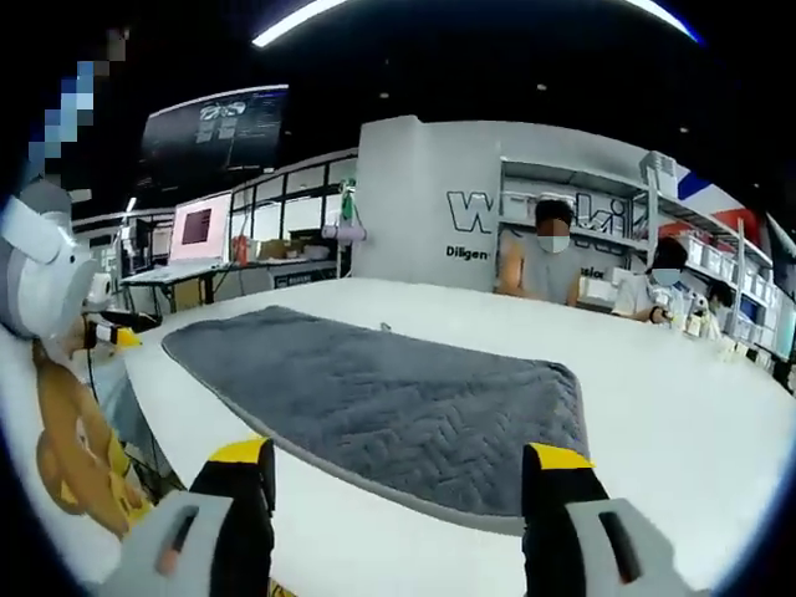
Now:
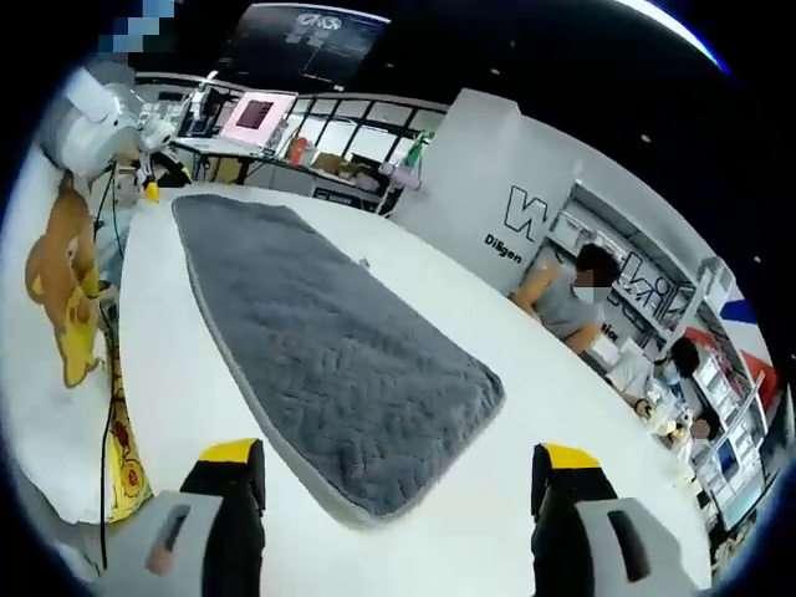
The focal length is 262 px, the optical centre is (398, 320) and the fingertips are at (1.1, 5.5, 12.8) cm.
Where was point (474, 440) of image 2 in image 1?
[584, 421]
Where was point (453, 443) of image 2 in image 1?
[576, 432]
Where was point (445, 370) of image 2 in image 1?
[523, 382]
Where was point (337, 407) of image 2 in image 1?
[490, 461]
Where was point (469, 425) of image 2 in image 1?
[573, 413]
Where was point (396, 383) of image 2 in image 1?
[507, 416]
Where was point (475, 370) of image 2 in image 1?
[540, 368]
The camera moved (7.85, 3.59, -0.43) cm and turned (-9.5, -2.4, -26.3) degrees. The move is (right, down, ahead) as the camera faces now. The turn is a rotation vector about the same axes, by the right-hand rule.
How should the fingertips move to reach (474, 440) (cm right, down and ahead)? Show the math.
Match in image 1: (584, 421)
Lens distortion: too large to triangulate
Depth ≈ 26.1 cm
Right of the camera ≈ 8.4 cm
Down from the camera ≈ 13.4 cm
From the fingertips = (right, down, depth) - fingertips = (8.4, 13.4, 26.1) - (1.1, 5.5, 12.8) = (7.3, 7.9, 13.3) cm
Between the fingers? no
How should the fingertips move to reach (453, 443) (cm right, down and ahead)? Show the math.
Match in image 1: (576, 432)
Lens distortion: too large to triangulate
Depth ≈ 22.6 cm
Right of the camera ≈ 5.2 cm
Down from the camera ≈ 11.7 cm
From the fingertips = (right, down, depth) - fingertips = (5.2, 11.7, 22.6) - (1.1, 5.5, 12.8) = (4.1, 6.2, 9.8) cm
Between the fingers? no
